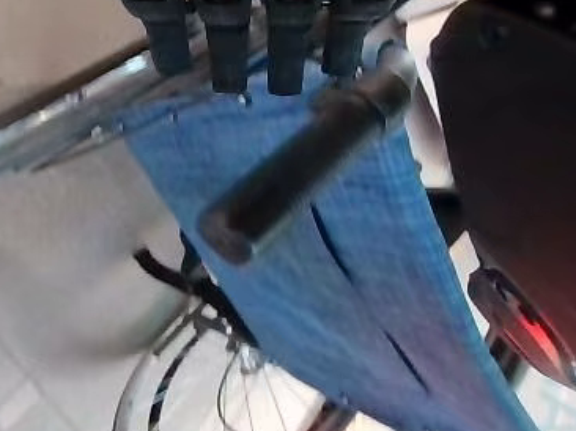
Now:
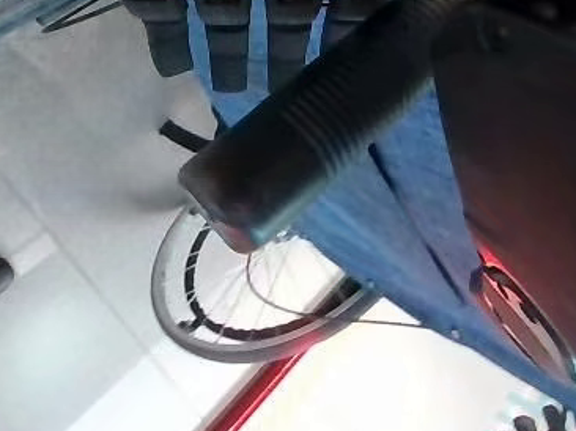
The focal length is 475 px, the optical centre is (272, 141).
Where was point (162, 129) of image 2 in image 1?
[137, 255]
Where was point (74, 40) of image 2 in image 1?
[53, 180]
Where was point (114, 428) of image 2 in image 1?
out of view
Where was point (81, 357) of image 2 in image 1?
out of view
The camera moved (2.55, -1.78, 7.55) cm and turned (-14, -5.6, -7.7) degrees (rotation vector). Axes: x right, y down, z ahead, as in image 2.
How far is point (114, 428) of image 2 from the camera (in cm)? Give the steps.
In image 1: out of view, so can't triangulate
Depth: about 90.3 cm
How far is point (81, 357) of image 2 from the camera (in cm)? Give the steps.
In image 1: out of view, so can't triangulate
Depth: about 83.5 cm
